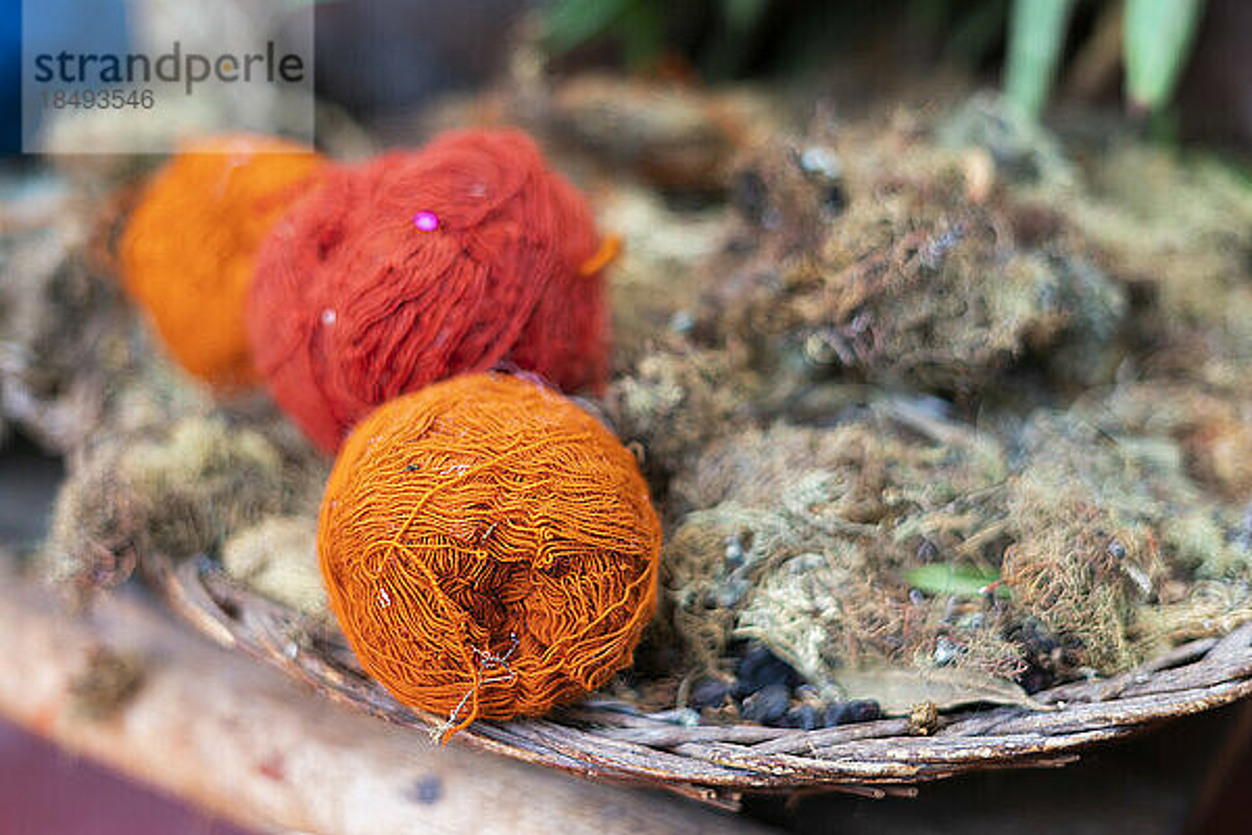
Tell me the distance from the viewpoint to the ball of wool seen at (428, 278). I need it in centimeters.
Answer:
About 31.3 centimeters
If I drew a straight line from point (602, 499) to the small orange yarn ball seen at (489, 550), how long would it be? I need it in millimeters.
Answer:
About 25 millimeters
